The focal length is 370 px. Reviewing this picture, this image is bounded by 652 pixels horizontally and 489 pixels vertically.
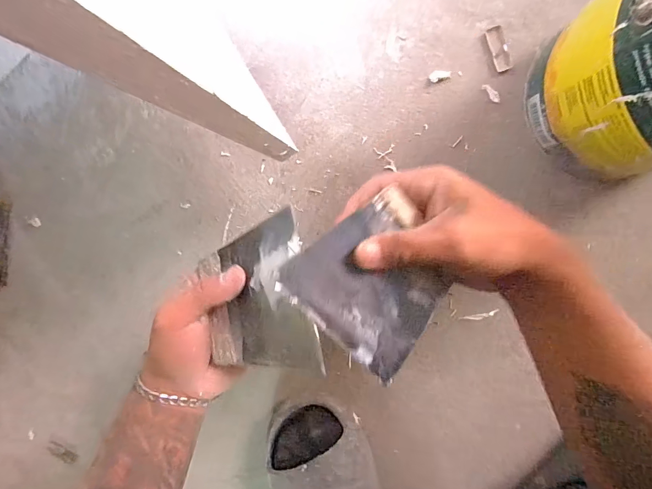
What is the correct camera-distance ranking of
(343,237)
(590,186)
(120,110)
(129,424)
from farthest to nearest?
(120,110)
(590,186)
(129,424)
(343,237)

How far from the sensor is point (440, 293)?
0.26 meters

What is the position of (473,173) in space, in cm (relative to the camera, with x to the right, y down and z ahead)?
(15.4, -7.4, 38.3)

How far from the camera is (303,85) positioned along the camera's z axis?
1.299ft

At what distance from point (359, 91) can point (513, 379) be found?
35.7 cm

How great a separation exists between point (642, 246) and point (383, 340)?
1.052 ft

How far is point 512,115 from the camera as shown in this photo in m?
0.37

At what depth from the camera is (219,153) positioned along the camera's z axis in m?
0.41

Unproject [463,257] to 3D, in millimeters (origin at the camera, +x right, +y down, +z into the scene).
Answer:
(82, 8, 219)

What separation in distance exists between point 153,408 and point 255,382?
0.533ft

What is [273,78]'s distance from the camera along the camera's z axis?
39.8cm

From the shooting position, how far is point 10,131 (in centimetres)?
44.1

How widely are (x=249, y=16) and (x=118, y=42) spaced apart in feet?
1.14

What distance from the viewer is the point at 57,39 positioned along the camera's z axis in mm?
92

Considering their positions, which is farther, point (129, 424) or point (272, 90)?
point (272, 90)

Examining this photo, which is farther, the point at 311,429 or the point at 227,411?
the point at 227,411

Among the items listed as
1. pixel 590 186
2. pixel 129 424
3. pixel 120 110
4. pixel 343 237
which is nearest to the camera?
pixel 343 237

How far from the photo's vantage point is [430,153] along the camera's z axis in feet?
1.27

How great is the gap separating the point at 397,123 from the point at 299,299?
24.3 cm

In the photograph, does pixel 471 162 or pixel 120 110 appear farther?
pixel 120 110

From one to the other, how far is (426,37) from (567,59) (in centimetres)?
13.4

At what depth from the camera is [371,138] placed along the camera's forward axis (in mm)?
392

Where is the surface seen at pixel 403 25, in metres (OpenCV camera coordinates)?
(0.080, -0.227, 0.381)
